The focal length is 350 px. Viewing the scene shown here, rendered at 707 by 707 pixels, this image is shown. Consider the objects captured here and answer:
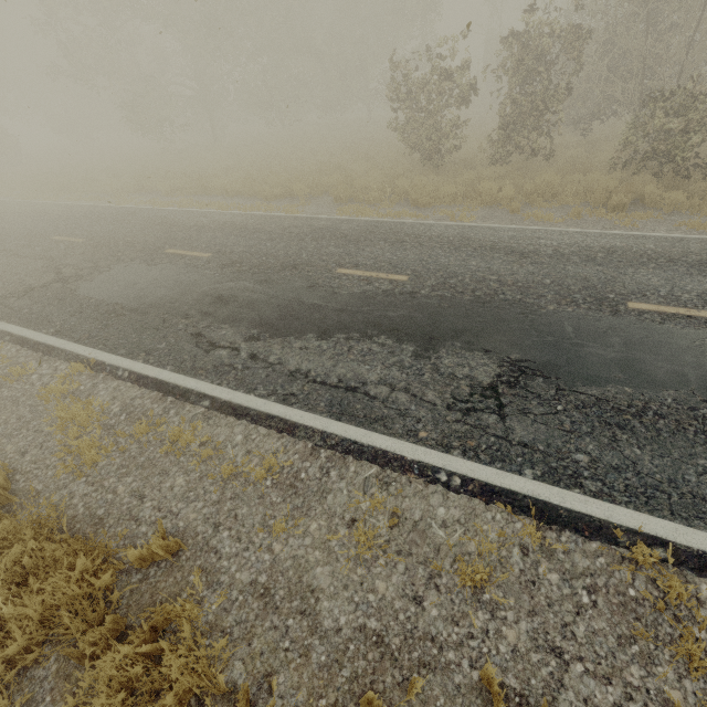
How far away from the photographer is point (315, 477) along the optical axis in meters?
3.79

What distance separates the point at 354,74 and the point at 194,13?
1142 centimetres

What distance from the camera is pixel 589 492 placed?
3.26m

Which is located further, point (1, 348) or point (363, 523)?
point (1, 348)

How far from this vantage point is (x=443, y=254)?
7.47 metres

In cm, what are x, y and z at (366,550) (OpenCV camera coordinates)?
(11, 178, 319)

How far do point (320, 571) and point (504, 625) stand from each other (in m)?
1.49

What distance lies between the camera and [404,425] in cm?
405

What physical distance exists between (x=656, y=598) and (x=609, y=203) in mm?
9702

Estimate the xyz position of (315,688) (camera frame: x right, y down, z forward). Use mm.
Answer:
(-269, 2364, 2492)

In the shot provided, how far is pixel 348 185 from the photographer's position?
13.1m

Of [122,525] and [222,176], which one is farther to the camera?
[222,176]

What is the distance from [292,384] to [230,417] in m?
0.88

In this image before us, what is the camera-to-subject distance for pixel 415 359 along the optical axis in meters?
4.88

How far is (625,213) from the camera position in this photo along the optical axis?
8.94 metres

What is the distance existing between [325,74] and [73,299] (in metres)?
29.6

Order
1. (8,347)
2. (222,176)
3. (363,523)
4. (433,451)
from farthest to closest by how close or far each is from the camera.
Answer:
(222,176) → (8,347) → (433,451) → (363,523)

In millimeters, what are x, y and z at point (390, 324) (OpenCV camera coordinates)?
(583, -461, 5570)

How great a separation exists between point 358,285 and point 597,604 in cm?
539

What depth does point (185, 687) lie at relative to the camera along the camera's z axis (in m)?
2.32

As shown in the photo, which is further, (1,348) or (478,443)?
(1,348)

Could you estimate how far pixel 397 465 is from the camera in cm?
375

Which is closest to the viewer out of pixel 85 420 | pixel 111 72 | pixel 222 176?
pixel 85 420
